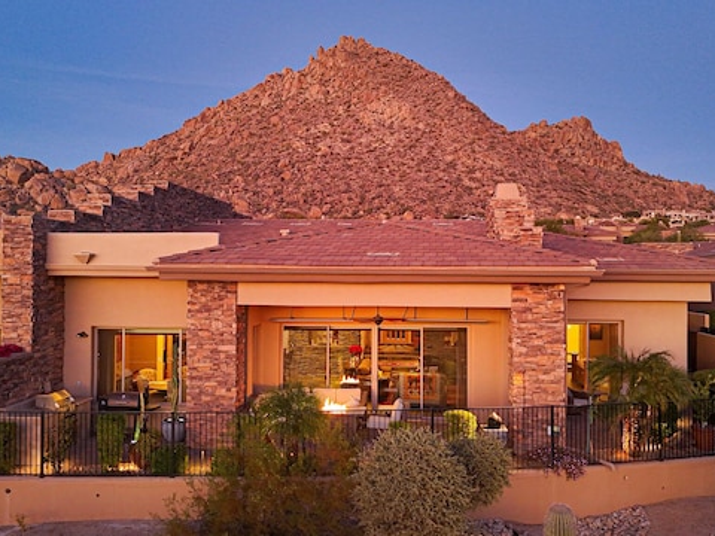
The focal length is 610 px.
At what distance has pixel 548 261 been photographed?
38.0 ft

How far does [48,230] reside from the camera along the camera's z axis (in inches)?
542

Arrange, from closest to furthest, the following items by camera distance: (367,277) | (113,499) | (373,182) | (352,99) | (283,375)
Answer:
(113,499), (367,277), (283,375), (373,182), (352,99)

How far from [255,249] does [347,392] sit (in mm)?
3725

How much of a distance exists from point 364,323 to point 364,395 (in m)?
1.62

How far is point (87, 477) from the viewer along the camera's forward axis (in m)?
10.2

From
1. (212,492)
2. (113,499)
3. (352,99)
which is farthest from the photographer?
(352,99)

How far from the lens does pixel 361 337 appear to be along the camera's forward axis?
13933 mm

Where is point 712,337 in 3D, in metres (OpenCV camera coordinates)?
(9.93, 1.93, 16.65)

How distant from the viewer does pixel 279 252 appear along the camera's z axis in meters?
12.4

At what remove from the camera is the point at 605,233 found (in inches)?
1488

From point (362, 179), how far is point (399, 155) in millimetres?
6772

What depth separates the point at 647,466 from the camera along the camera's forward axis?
34.3ft

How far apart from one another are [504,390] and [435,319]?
2.19 metres

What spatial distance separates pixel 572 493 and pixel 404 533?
4.24 m

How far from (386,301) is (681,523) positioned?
633 cm

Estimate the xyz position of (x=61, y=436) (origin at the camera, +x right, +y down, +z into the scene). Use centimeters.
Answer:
(-514, 294, 1070)

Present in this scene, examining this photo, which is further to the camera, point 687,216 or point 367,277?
point 687,216

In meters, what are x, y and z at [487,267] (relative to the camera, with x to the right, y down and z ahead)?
(2.50, -0.02, 11.52)

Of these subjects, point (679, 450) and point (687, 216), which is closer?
point (679, 450)

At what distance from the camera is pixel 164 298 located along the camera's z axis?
1406cm

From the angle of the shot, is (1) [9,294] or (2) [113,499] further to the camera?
(1) [9,294]

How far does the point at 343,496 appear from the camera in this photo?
25.9 feet
